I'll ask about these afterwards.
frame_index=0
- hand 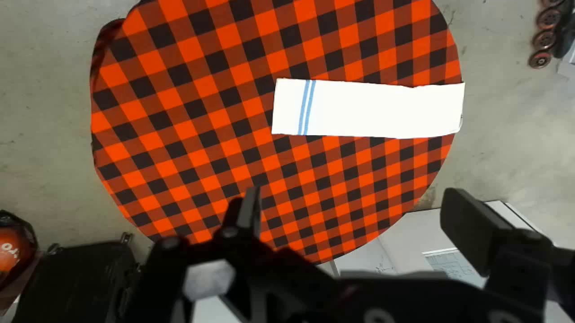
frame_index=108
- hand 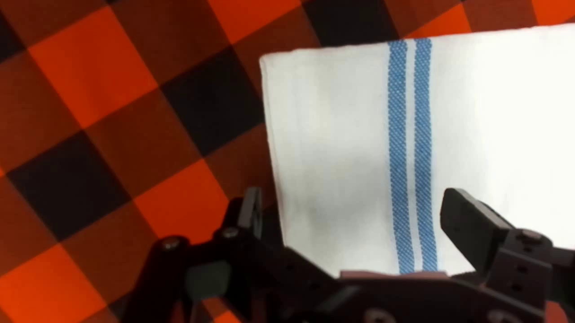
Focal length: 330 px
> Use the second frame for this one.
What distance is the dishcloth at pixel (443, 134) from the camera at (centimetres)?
19
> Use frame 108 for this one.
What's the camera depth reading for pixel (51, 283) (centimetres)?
17
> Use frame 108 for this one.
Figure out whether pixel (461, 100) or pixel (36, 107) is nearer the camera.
pixel (36, 107)
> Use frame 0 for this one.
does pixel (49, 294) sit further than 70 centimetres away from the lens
Yes.
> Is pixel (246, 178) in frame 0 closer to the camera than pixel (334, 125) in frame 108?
No.
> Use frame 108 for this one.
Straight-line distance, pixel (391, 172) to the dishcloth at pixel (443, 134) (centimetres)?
4
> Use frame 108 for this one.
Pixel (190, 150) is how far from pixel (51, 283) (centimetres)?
10
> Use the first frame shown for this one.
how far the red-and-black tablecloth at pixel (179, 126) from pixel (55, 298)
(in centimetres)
142
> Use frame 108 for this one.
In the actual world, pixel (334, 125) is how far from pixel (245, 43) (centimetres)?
6
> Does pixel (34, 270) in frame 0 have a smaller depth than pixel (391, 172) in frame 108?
No.
